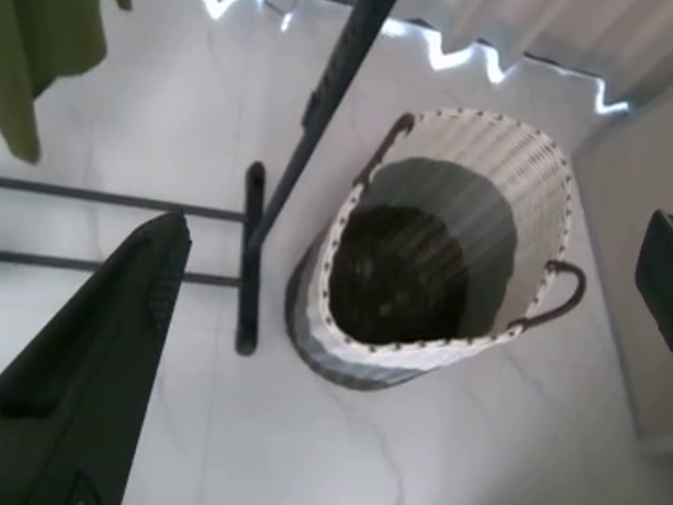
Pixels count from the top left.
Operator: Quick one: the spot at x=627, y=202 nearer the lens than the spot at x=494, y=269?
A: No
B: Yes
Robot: A: No
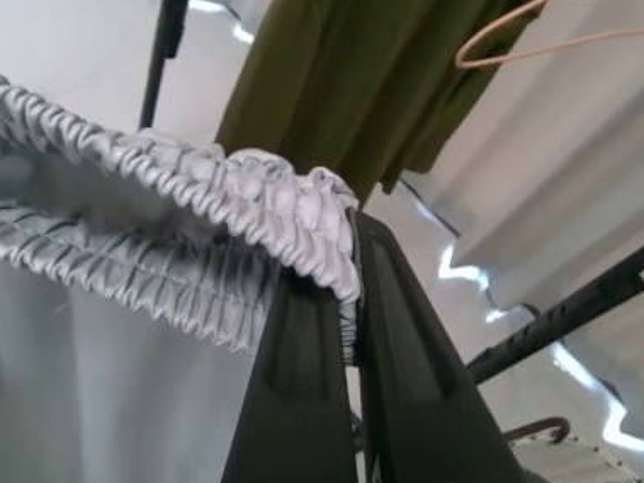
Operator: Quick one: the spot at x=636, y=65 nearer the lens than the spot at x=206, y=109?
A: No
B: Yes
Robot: B: Yes
